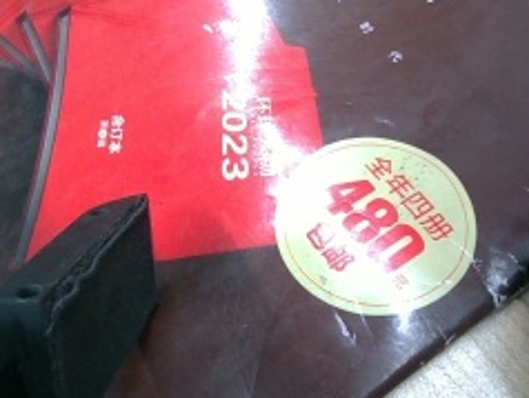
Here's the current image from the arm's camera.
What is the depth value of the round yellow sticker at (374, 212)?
Approx. 10.7 centimetres
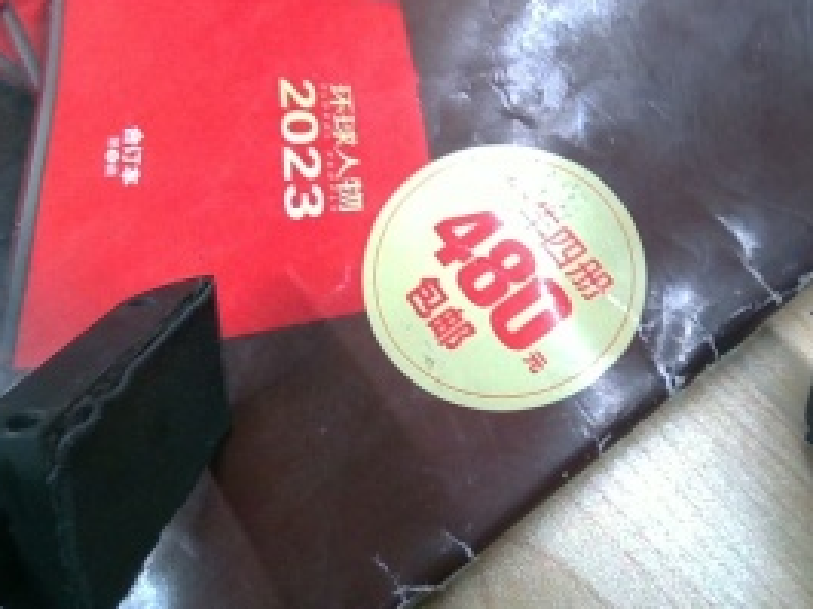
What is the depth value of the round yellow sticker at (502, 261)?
Approx. 10.3 centimetres
